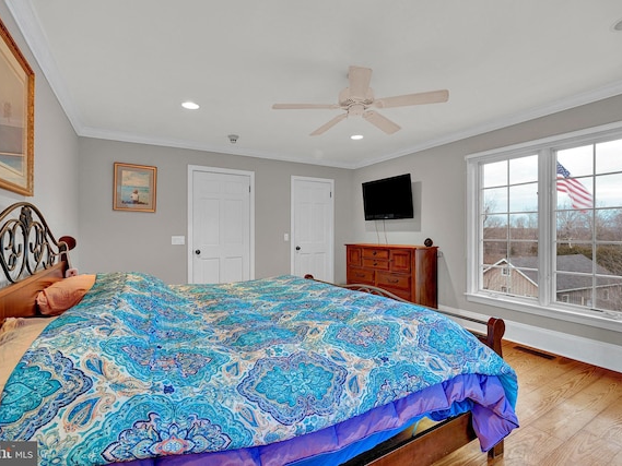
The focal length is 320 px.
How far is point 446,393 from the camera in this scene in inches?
57.5

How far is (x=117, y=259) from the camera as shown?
4.09m

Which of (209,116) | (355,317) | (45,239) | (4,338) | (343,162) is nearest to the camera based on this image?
(4,338)

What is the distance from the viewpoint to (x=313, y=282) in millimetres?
2826

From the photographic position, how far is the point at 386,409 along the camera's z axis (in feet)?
4.25

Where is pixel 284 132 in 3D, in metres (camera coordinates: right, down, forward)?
(-0.33, -1.27, 4.05)

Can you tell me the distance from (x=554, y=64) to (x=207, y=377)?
3.12m

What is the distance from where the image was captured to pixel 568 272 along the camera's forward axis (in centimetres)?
322

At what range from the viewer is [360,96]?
2.34 m

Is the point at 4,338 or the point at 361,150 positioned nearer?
the point at 4,338

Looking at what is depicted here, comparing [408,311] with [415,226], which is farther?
[415,226]

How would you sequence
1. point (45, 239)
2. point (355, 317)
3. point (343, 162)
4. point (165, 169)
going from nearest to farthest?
point (355, 317) < point (45, 239) < point (165, 169) < point (343, 162)

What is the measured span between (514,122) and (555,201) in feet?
3.14

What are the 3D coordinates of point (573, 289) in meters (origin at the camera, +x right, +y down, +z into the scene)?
(2.60, 0.56, 3.18)

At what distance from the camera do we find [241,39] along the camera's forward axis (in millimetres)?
2136

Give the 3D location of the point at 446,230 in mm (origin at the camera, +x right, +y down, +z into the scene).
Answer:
(1813, -28, 4302)

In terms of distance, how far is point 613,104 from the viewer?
2.83 meters

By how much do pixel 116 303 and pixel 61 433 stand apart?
0.71m

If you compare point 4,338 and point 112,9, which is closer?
point 4,338

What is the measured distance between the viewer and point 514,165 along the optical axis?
12.0 ft

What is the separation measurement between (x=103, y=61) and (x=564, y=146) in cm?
420

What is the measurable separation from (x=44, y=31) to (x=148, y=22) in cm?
70

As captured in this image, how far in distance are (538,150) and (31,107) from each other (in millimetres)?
4372
